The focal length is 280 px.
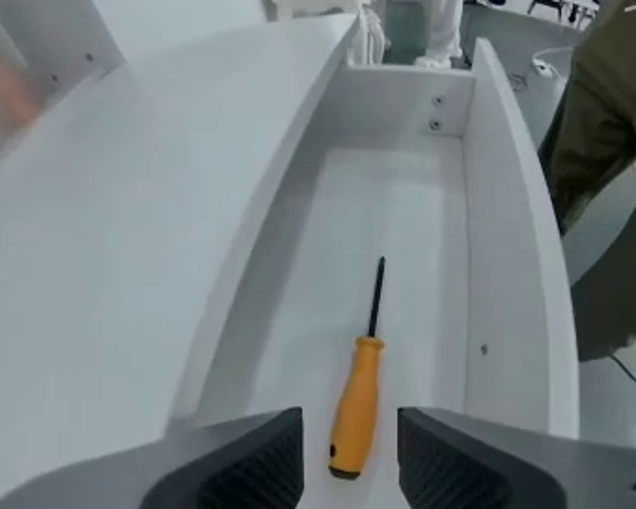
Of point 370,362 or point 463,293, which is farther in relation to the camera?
point 463,293

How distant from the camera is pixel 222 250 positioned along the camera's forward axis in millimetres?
110

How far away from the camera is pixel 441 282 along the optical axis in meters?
0.217

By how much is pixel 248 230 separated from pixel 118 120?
210 millimetres

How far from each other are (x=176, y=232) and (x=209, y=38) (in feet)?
1.075

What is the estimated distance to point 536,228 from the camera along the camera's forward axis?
11.1 centimetres

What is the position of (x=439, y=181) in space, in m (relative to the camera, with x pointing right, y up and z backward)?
(0.125, 0.078, -0.274)

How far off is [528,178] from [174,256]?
17.9 centimetres

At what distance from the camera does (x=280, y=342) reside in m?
0.216

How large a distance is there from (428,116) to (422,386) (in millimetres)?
289

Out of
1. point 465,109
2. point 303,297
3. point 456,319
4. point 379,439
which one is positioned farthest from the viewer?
point 465,109

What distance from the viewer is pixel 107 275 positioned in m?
0.118

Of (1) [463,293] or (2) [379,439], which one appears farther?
(1) [463,293]

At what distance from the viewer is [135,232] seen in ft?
0.419

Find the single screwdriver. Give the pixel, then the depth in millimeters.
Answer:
(362, 370), 176 millimeters

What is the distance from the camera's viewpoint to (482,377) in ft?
0.483

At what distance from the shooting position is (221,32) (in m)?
0.308

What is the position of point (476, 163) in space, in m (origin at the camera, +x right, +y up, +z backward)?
(0.144, 0.087, -0.231)
